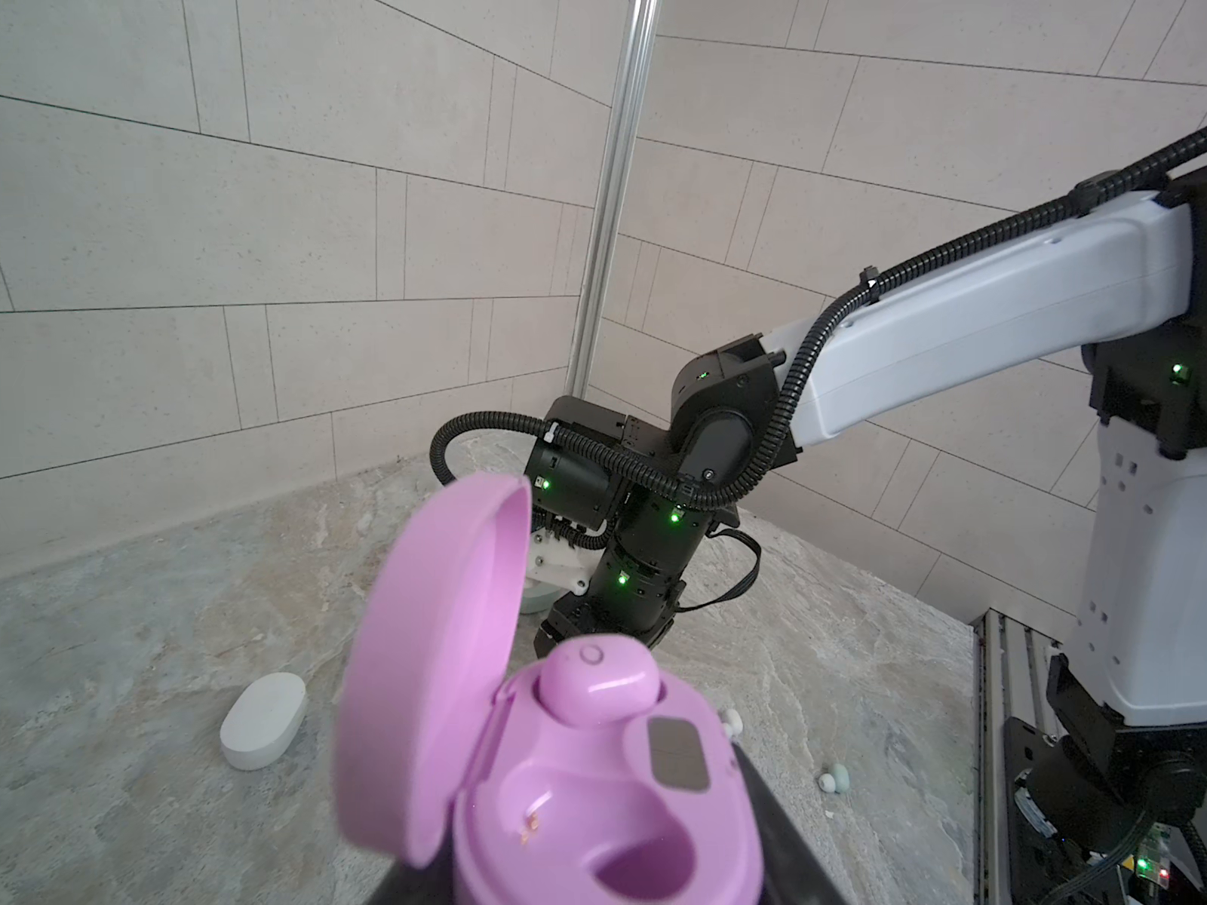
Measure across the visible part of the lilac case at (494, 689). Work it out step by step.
Actual span ≈ 5.4 cm
Edges: (342, 689), (693, 689)
Span in pixels = 693 - 342 = 351 px
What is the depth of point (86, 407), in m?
0.43
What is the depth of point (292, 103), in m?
0.46
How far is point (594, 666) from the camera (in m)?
0.08
